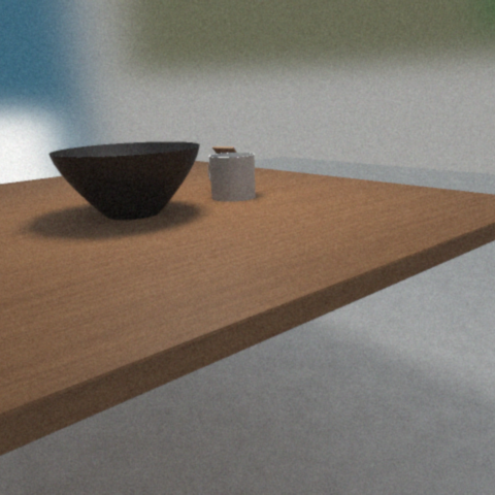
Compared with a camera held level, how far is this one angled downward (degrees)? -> approx. 16 degrees
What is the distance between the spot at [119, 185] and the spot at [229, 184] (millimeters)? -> approx. 246 millimeters
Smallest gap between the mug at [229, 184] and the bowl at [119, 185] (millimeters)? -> approx. 51 millimeters
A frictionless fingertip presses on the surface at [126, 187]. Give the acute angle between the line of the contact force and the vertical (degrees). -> approx. 55 degrees
